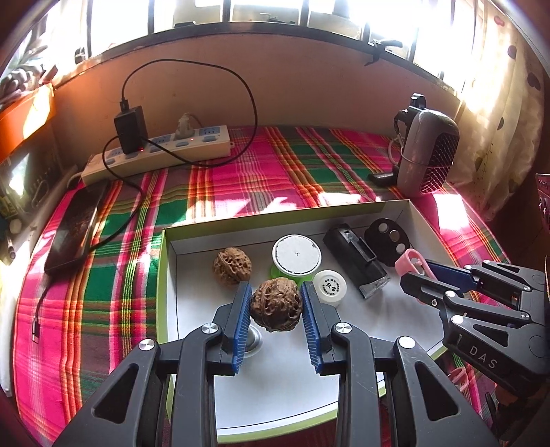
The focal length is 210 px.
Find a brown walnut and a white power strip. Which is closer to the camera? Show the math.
Brown walnut: pixel (275, 304), depth ≈ 9.9 cm
White power strip: pixel (209, 143), depth ≈ 26.8 cm
Compare the depths: 9.9 < 26.8
Closer: brown walnut
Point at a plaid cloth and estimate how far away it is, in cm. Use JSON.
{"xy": [285, 168], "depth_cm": 27.8}
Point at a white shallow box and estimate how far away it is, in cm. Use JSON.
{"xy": [277, 394], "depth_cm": 10.8}
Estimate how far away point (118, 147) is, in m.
0.27
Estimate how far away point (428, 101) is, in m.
0.37
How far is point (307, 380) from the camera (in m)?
0.12
